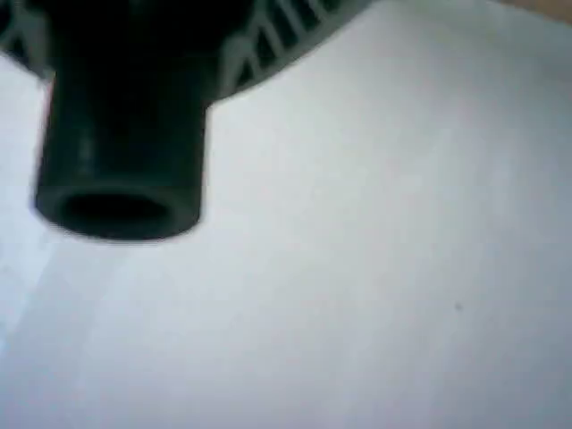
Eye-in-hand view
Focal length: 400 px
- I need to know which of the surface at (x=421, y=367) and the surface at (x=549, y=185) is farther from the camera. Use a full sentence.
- Of the surface at (x=421, y=367) and the surface at (x=549, y=185), the one sitting further away is the surface at (x=421, y=367).
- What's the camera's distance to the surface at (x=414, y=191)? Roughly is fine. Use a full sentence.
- The camera depth at the surface at (x=414, y=191) is 22 cm.
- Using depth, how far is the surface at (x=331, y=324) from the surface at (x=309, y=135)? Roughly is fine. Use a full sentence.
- As the crow flies, the surface at (x=331, y=324) to the surface at (x=309, y=135) is 11 cm.
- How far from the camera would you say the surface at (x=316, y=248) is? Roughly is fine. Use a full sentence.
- The camera's distance to the surface at (x=316, y=248) comes out to 23 cm.
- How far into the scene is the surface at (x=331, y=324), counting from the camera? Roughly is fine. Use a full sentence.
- Along the camera's viewing axis, the surface at (x=331, y=324) is 24 cm out.
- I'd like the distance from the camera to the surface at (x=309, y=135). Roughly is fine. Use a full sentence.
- The distance from the camera to the surface at (x=309, y=135) is 21 cm.
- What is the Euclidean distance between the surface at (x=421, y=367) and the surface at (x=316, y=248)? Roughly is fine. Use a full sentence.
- A straight line from the surface at (x=421, y=367) to the surface at (x=316, y=248) would be 11 cm long.
